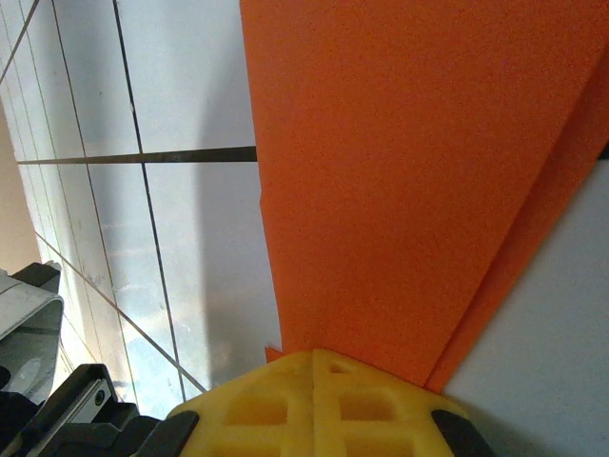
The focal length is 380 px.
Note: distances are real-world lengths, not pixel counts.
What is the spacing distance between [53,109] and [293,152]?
27.1 cm

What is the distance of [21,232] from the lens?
59.8 cm

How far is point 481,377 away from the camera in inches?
2.47

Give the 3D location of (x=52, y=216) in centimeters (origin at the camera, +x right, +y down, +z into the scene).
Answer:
(-25.9, -1.6, 38.3)

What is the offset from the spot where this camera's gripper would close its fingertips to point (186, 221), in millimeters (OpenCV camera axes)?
(-45, -38, 45)

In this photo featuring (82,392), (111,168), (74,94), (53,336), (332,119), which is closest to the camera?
(332,119)

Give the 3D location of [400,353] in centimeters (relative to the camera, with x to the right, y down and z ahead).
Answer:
(1.9, 2.4, 7.3)

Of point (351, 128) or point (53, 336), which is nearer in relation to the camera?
point (351, 128)

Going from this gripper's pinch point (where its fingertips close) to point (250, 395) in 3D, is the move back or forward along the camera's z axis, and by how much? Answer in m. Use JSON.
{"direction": "back", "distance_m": 0.022}

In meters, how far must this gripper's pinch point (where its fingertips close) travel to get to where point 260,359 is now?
0.031

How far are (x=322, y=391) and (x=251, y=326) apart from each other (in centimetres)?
5.3

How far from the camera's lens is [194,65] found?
110 millimetres

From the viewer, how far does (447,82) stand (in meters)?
0.054

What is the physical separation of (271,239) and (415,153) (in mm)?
45

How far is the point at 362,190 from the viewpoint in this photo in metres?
0.071

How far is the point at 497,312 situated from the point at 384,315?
21 millimetres

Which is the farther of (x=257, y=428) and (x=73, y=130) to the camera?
(x=73, y=130)

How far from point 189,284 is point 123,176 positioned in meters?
0.072

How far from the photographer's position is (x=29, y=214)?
59.9cm

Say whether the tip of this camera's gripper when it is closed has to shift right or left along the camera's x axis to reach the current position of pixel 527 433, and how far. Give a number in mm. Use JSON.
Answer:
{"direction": "right", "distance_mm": 33}

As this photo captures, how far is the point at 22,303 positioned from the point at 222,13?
0.280 feet

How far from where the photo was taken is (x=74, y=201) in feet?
0.933

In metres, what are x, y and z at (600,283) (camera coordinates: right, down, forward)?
(0.038, 0.006, 0.047)

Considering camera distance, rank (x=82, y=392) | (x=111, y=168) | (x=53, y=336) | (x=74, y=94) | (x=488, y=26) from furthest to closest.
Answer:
(x=74, y=94)
(x=111, y=168)
(x=82, y=392)
(x=53, y=336)
(x=488, y=26)

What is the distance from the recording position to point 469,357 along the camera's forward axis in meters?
0.064

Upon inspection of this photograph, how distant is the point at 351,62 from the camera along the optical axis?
6.6 cm

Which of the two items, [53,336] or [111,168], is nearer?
[53,336]
